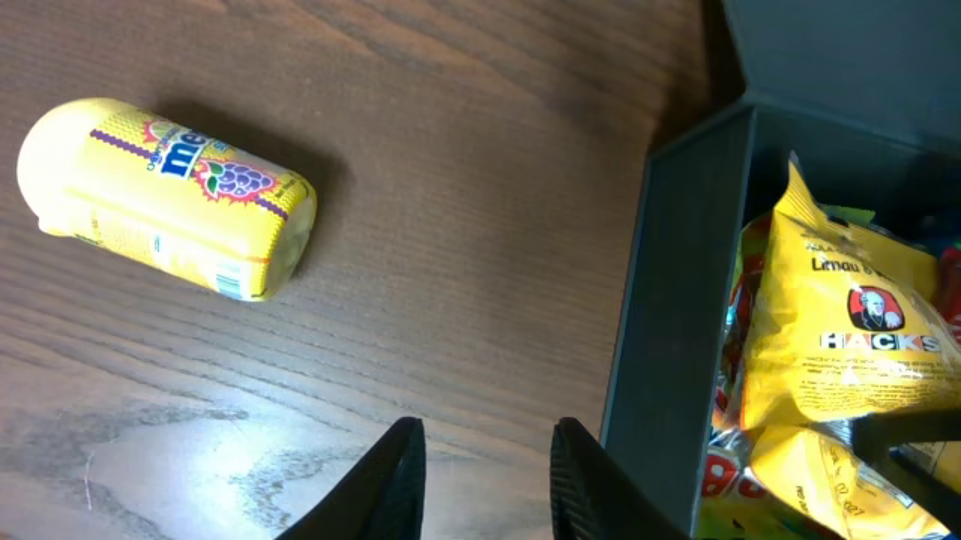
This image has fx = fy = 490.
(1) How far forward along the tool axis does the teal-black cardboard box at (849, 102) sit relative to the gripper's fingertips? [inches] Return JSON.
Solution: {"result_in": 5.0}
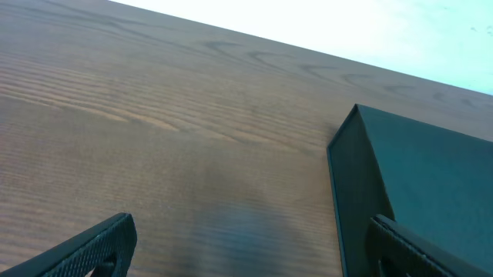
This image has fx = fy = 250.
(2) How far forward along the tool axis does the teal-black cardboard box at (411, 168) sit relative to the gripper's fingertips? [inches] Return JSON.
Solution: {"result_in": 5.0}
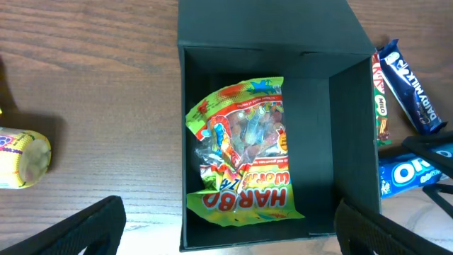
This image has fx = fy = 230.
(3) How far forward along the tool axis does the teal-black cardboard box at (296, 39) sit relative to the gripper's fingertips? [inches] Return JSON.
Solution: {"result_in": 6.9}
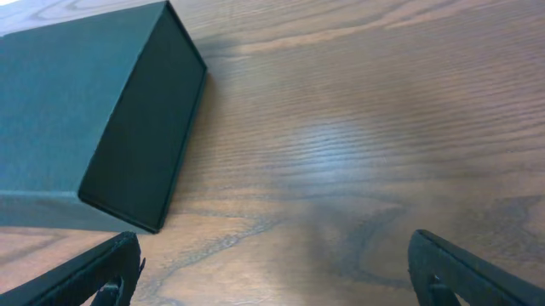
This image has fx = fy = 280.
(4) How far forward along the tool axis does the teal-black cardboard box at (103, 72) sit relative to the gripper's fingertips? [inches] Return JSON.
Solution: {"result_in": 5.3}
